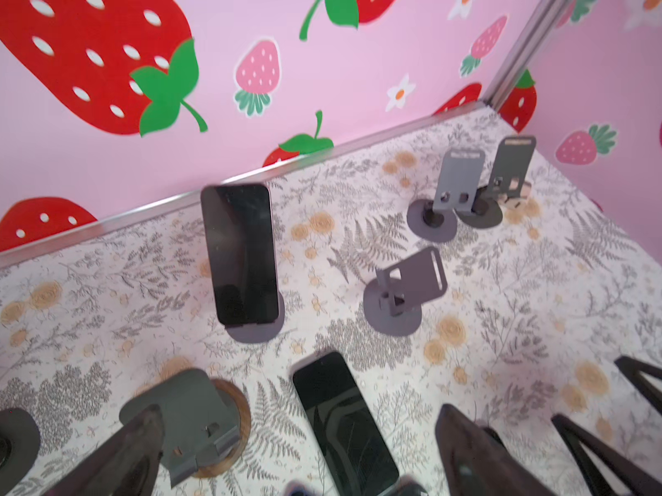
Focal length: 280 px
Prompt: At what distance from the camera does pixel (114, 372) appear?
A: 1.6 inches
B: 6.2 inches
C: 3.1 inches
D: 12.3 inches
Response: D

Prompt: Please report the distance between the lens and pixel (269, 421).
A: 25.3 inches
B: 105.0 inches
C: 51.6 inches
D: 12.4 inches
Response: D

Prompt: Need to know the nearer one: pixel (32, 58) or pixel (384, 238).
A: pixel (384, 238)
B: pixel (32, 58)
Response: B

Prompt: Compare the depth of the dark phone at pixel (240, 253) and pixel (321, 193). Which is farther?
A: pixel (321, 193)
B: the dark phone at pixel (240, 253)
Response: A

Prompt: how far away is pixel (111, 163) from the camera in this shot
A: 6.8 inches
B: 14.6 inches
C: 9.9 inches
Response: B

